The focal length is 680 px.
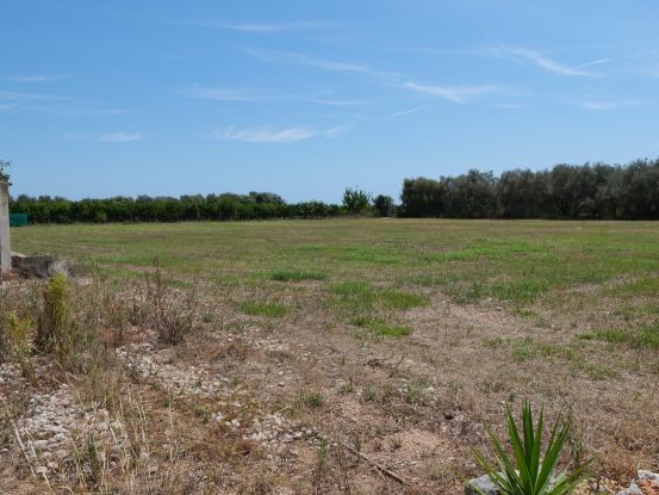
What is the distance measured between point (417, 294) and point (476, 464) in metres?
6.76

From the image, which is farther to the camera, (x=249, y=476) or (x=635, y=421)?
(x=635, y=421)

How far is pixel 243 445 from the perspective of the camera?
12.9 ft

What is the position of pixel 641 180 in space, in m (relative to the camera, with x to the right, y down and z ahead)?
(24.95, -5.33, 52.33)

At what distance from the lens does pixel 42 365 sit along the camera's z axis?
5.47m

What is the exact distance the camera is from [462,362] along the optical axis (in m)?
6.06

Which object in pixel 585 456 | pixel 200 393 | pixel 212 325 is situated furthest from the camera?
pixel 212 325

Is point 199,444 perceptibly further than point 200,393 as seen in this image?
No

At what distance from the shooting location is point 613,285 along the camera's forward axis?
36.1 ft

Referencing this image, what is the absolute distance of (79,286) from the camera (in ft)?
28.5

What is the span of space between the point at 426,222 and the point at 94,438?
47.6 m

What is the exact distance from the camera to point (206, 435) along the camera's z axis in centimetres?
404

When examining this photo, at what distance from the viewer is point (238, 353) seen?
6.22 metres

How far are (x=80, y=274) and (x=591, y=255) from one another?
38.9 ft

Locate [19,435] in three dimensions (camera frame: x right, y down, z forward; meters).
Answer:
(-1.76, 1.07, 3.98)

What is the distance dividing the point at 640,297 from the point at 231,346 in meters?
6.45

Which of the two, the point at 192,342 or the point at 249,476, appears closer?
the point at 249,476

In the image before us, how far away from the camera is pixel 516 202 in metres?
62.0

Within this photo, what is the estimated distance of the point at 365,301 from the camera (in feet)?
31.3

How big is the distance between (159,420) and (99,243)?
2198cm

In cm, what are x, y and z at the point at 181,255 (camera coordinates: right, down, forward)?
(-390, 22, 1827)

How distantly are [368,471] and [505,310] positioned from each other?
5529 millimetres

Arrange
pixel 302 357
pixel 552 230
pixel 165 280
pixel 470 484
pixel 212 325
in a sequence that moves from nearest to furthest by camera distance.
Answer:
pixel 470 484 < pixel 302 357 < pixel 212 325 < pixel 165 280 < pixel 552 230
